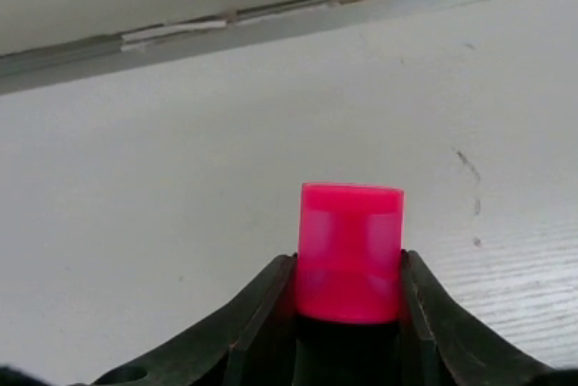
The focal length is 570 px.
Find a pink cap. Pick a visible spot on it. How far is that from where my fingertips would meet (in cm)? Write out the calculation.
Where the fingertips would meet: at (349, 266), depth ≈ 14.9 cm
Pink cap: at (348, 223), depth ≈ 13.4 cm
Forward = object depth - fingertip depth = 13.4 - 14.9 = -1.5 cm
Right of the fingertips ≈ 0.0 cm
Down from the fingertips ≈ -1.2 cm
Straight-line distance = sqrt(forward^2 + right^2 + down^2) = sqrt((-1.5)^2 + 0.0^2 + (-1.2)^2) = 1.9 cm
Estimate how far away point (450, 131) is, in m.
0.351
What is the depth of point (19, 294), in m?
0.344
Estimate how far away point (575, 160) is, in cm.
33.3
